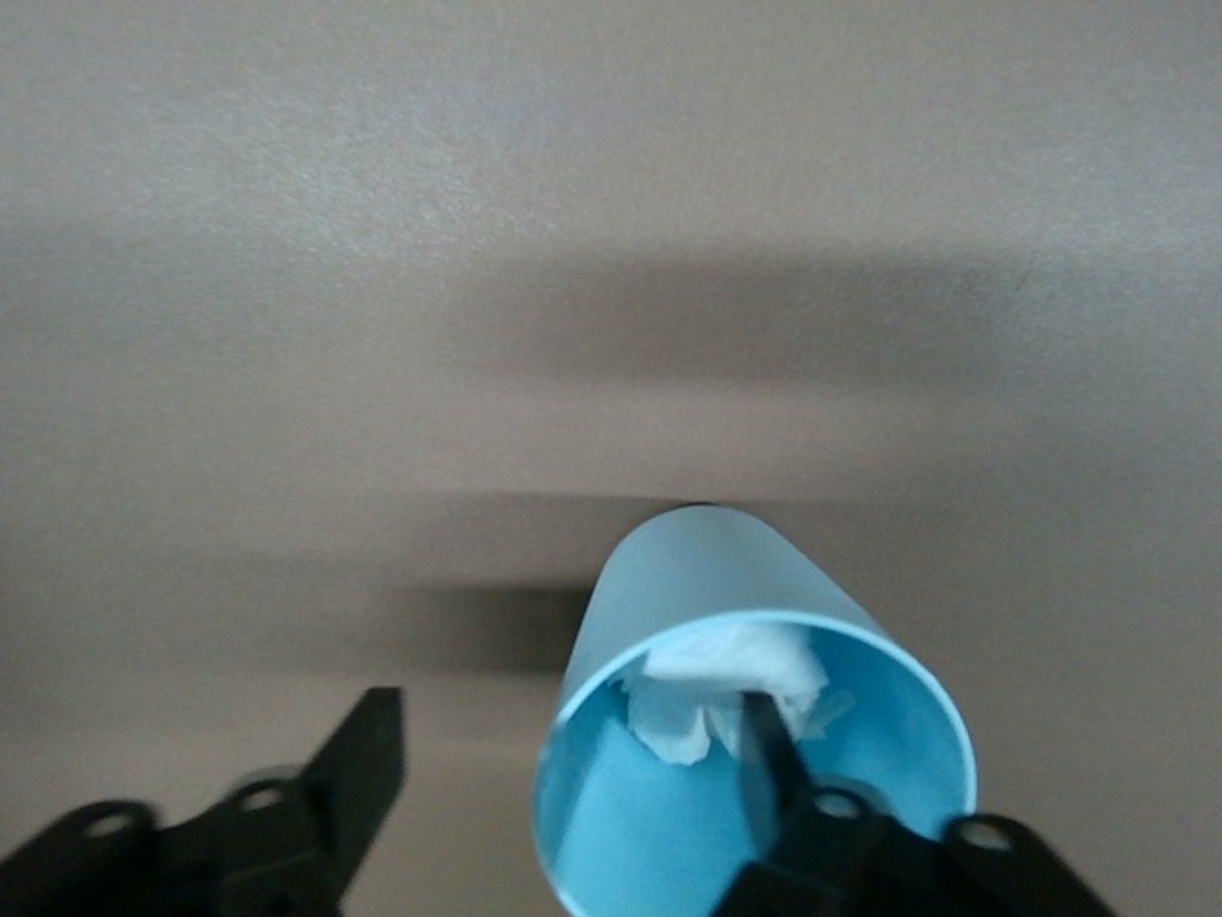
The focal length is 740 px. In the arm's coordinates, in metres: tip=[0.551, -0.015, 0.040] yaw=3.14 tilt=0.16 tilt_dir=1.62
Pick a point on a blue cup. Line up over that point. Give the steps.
Blue cup: pixel (642, 835)
Where the gripper would land: (570, 746)
Gap right in the picture ≈ 0.015 m
Gap up in the picture ≈ -0.013 m
Picture right, in the arm's axes = (cos(yaw), sin(yaw)) = (cos(3.14), sin(3.14)) = (-1.000, 0.002)
Picture up, in the arm's axes = (-sin(yaw), cos(yaw)) = (-0.002, -1.000)
Move = gap right × picture right + gap up × picture up = 0.015 × (-1.000, 0.002) + (-0.013) × (-0.002, -1.000) = (-0.015, 0.013) m
New position = tip + move = (0.551, -0.015) + (-0.015, 0.013) = (0.536, -0.002) m
Distance to move = √((-0.015)² + 0.013²) = 0.01985 m
Lined up already (within 0.02 m)? 0.01985 < 0.02, so yes
